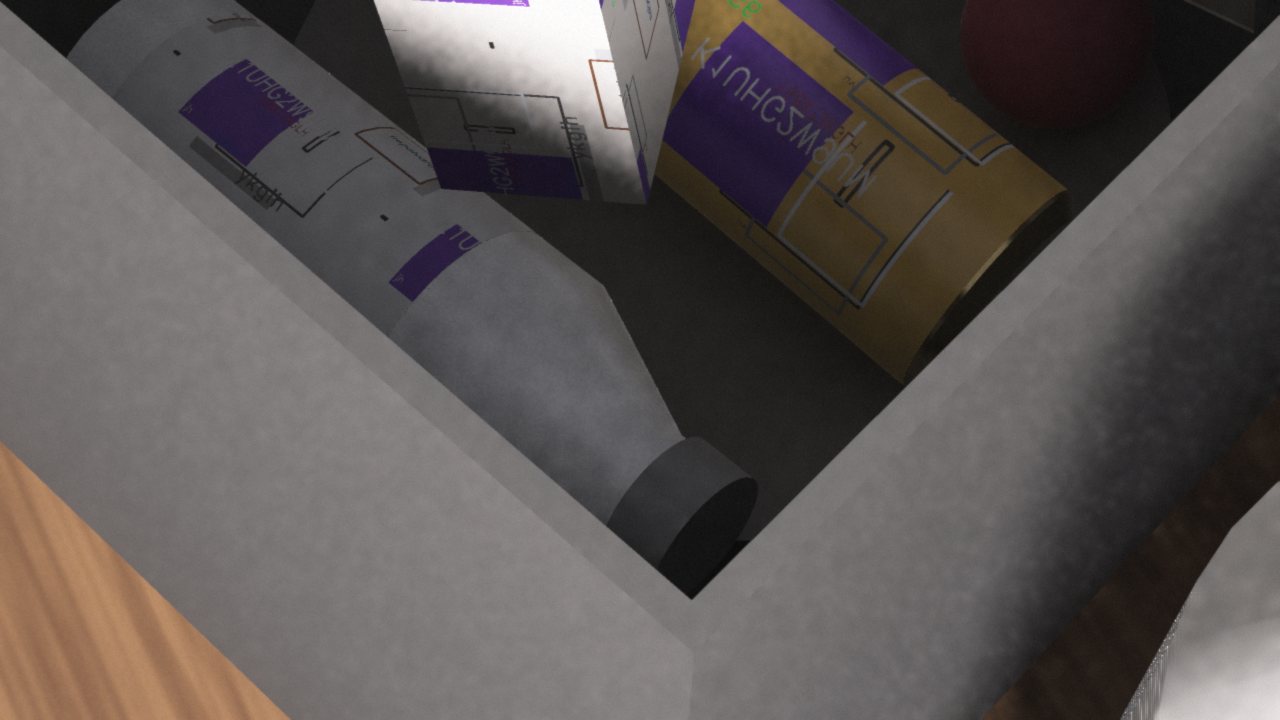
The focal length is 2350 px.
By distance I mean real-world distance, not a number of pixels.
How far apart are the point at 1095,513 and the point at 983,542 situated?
76mm

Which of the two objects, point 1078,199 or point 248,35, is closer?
point 248,35

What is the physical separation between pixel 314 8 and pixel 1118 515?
0.222 meters

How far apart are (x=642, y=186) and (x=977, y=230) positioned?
0.099 meters

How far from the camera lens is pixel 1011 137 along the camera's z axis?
1.789ft

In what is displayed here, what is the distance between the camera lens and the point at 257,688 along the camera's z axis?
0.490m

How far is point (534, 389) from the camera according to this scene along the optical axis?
43.8cm

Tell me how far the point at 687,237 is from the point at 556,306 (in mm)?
97

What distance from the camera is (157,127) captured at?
0.470 m

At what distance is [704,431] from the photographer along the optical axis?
50.7 centimetres

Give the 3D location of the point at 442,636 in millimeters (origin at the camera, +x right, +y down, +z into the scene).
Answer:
(-29, 40, 341)

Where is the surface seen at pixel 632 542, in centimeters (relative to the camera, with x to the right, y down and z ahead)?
(-0.1, 3.4, 43.4)

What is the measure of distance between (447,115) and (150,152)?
0.341 feet

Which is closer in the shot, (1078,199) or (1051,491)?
(1051,491)

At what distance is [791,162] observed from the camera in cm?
47.9

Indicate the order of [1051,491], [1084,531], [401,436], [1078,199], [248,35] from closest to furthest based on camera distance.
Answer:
[401,436] < [1051,491] < [1084,531] < [248,35] < [1078,199]

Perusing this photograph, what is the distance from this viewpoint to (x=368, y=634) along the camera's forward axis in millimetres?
376

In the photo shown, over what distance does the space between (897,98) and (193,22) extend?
0.145 metres

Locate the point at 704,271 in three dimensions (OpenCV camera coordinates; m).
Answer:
(0.015, -0.020, 0.531)

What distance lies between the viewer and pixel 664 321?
52.5cm

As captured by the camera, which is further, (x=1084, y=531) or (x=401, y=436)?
(x=1084, y=531)

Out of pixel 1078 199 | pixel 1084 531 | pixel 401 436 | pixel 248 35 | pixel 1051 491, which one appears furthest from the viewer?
pixel 1078 199

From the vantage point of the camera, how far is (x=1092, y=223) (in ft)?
0.944
